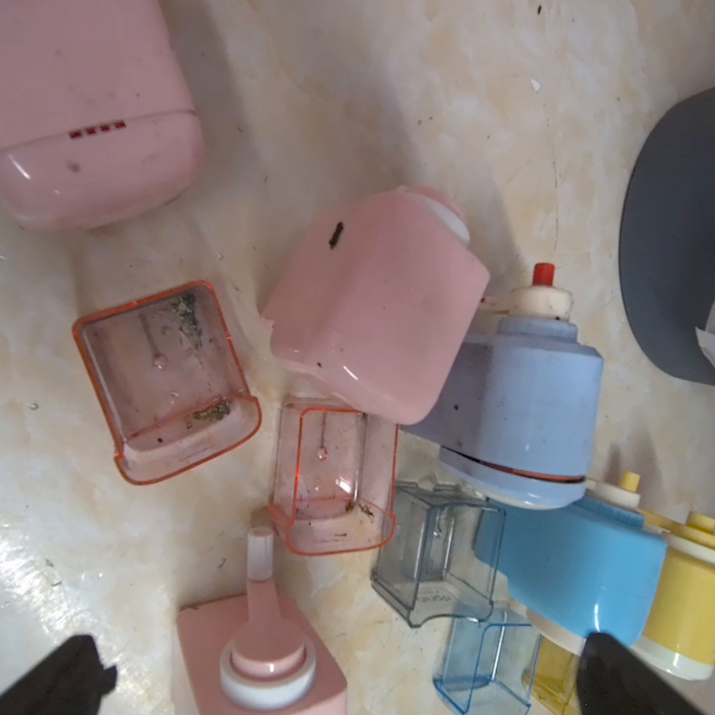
Is the soiled pink tray at pixel (165, 381) right of the gripper or left of it?
Answer:
left
Q: in the tool frame, how should the end effector translate to align with the pink sharpener at pixel (264, 706)? Roughly is fine.
Answer:
left by 2 cm, down by 8 cm
How far is it, along the gripper's heading, from the fingertips to the soiled pink tray at pixel (165, 381)? Roughly is fine.
Answer:
about 13 cm
Give me the depth of the pink sharpener at pixel (264, 706). Roughly is fine.
Answer:
about 17 cm
